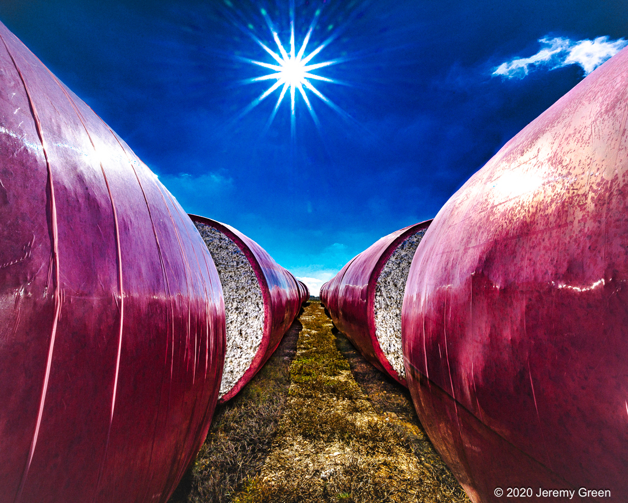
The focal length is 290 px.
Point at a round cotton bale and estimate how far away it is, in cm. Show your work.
Pixel: (249, 301)
Edges: (238, 231), (257, 371)
Apparent span = √((257 − 238)² + (371 − 231)²) = 141 px
True span ≈ 188.0 cm
Depth = focal length × true span ÷ apparent span = 290 × 188.0 ÷ 141 = 386.7 cm
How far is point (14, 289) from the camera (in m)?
1.28
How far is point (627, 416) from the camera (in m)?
1.31
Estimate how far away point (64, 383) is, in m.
1.36
